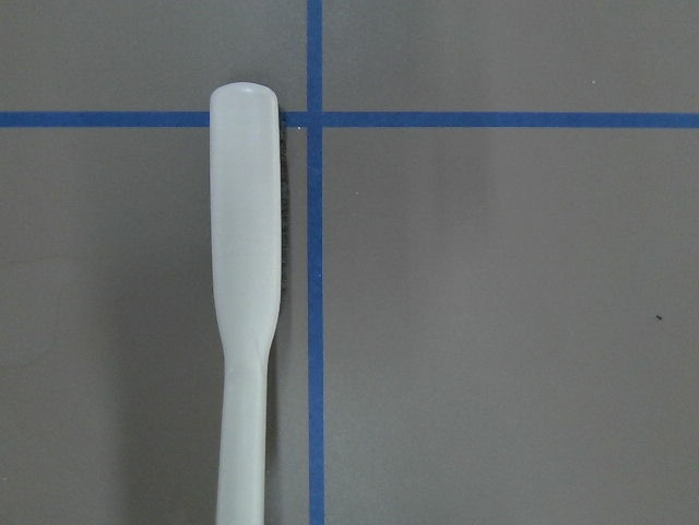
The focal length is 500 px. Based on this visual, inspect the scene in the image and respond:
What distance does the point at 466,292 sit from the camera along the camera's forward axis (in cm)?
33.8

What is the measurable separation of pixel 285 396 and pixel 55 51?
27.0cm

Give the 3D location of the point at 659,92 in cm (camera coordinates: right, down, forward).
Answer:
(20.8, -11.3, 33.9)

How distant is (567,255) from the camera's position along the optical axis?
1.113 ft

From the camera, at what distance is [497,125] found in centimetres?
33.6

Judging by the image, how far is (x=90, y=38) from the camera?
32.7 centimetres

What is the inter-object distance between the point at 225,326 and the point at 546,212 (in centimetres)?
22.1

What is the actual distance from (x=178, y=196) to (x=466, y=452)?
25.7cm

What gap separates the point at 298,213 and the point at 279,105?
0.238 ft

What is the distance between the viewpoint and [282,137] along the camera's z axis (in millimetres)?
334

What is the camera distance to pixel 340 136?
33.4cm

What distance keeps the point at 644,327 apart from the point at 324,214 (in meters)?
0.229

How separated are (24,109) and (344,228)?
221 mm

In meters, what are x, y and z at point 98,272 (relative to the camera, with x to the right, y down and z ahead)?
(-0.165, 0.008, 0.331)

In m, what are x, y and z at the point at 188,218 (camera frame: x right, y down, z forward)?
(-0.107, -0.028, 0.333)

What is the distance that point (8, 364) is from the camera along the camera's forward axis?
33.0 cm

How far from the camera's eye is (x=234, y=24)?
331 millimetres

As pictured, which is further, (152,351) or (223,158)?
(152,351)

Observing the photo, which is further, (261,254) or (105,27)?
(105,27)

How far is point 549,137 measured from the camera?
13.28 inches

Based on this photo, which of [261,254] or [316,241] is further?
[316,241]
